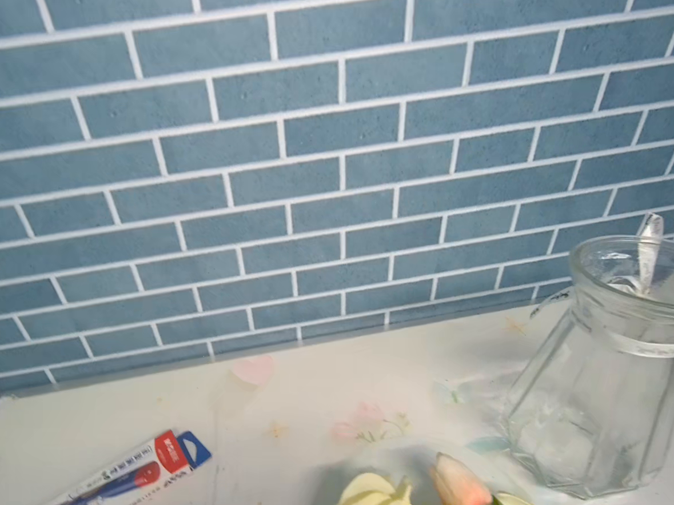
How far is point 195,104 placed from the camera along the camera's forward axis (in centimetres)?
35.2

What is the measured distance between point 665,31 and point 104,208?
0.58 m

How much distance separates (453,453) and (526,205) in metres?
0.30

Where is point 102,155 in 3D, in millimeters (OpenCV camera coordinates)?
(-222, -85, 347)

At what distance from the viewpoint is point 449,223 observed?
0.49 meters

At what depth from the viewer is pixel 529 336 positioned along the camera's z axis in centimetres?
50.4

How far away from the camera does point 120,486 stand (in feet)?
1.03

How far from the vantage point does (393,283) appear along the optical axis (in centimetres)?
50.5

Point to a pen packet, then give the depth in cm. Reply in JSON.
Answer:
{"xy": [106, 498], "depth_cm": 30.3}

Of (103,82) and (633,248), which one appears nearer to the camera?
(633,248)

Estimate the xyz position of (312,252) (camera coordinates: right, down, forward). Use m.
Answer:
(-0.031, 0.003, 0.452)

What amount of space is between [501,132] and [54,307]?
20.81 inches

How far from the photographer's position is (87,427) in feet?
1.22

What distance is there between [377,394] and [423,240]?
183 mm

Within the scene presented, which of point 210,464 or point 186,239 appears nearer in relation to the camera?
point 210,464

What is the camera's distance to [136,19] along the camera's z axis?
1.030 ft

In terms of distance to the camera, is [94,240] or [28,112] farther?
[94,240]

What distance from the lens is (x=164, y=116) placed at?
34.9 centimetres
